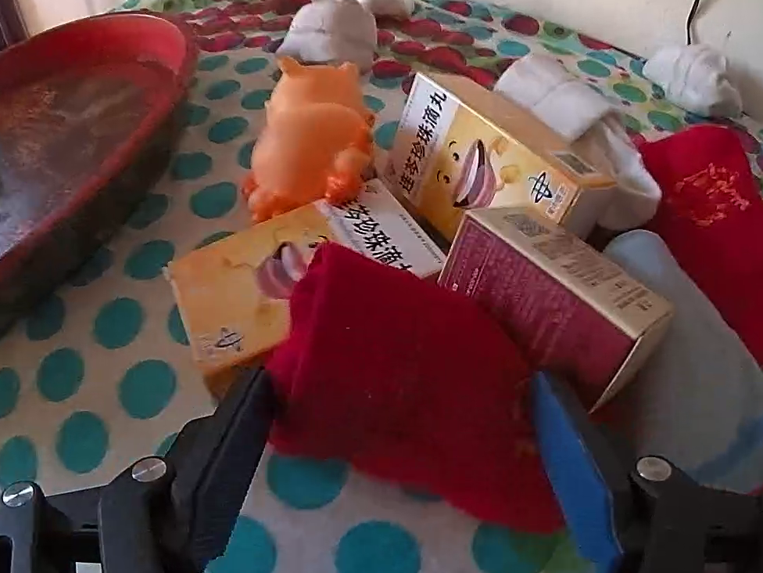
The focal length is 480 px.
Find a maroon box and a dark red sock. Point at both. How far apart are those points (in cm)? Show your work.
Maroon box: at (560, 297), depth ≈ 11.5 cm
Dark red sock: at (403, 384), depth ≈ 10.6 cm
Offset in the image plane ≈ 4.3 cm
Depth offset = 11.5 − 10.6 = 0.9 cm
Total distance = √(offset in the image plane² + depth offset²) = √(4.3² + 0.9²) = 4.4 cm
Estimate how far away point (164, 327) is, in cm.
17.1
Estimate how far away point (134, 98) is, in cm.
28.6
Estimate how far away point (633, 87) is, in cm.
29.2
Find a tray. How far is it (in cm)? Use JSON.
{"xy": [161, 63], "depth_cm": 31.2}
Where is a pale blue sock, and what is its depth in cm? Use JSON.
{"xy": [698, 367], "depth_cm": 12.3}
